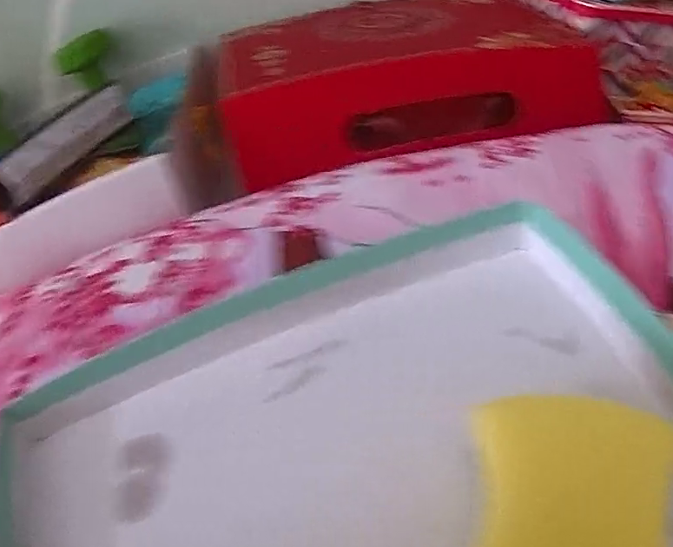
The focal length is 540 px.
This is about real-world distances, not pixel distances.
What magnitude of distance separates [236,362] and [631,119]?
453mm

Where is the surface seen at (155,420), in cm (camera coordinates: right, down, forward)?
(-8.8, 6.5, 23.9)

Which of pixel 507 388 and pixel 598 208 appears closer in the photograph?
pixel 507 388

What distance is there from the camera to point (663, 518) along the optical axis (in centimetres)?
12.9

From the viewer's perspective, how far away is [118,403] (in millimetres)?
252

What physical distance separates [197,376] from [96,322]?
97 millimetres

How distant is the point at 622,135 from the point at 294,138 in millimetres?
252

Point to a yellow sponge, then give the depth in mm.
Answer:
[565,543], 133 mm

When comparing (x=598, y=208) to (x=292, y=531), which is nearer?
(x=292, y=531)

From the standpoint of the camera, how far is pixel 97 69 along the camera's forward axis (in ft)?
1.838

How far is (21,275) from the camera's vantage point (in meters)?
0.386

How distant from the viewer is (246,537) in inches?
7.36

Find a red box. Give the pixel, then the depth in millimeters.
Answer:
(411,83), 425 millimeters

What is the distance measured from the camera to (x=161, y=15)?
0.580 m

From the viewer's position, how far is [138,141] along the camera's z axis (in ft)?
1.722

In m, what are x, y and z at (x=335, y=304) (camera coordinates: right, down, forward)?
(0.000, 0.015, 0.262)

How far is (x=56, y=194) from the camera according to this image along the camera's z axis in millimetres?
417

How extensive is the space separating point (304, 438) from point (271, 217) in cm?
16.6

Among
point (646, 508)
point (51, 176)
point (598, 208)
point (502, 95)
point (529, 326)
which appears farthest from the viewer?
point (502, 95)
